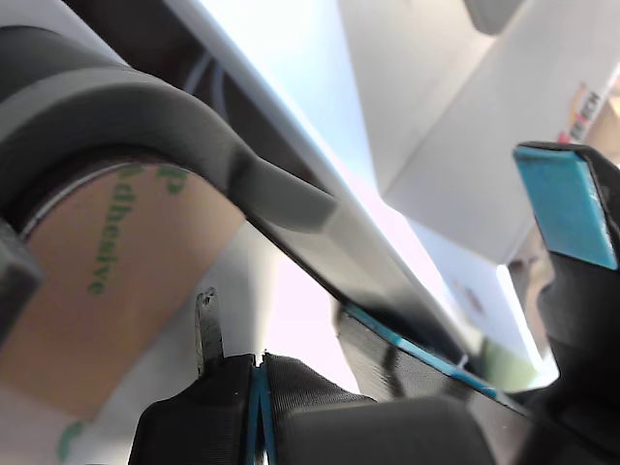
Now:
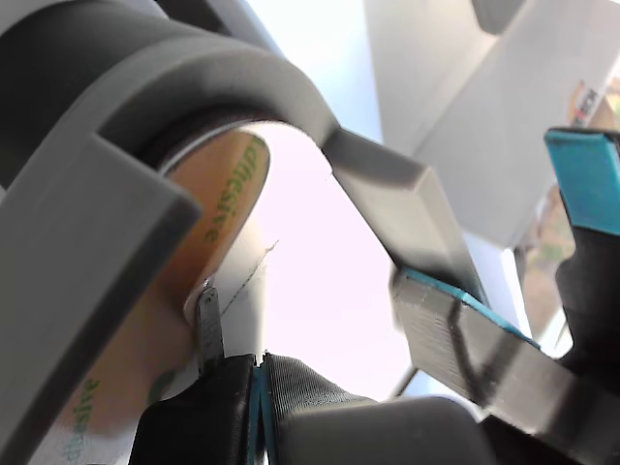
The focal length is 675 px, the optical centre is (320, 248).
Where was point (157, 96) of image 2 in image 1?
[25, 143]
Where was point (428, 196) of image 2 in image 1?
[344, 237]
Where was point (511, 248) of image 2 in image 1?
[505, 264]
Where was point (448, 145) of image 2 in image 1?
[441, 153]
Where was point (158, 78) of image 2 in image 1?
[24, 125]
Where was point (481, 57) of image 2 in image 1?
[478, 59]
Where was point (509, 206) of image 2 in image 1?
[502, 218]
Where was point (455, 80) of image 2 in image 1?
[450, 84]
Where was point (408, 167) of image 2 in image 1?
[321, 204]
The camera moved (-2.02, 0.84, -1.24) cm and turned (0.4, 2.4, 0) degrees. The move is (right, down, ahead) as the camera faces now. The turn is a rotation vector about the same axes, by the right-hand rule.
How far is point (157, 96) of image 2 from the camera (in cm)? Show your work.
Match in image 1: (25, 143)
Lens distortion: too large to triangulate
Depth ≈ 9.3 cm
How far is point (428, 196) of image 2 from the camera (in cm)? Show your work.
Match in image 1: (344, 237)
Lens distortion: small
Corrected for the turn = (344, 237) rotated by (-0.4, -2.4, 0) degrees = (316, 242)
Shift in x = 316 − 428 = -112 px
Pixels from centre = 316 − 320 = -4 px
Depth = (focal length × move right − pixels from centre × move ahead) / shift = (675 × (-2.02) − (-4) × (-1.24)) / (-112) = (-1363.5 − 4.96) / (-112) = -1368.46 / (-112) = 12.2 cm
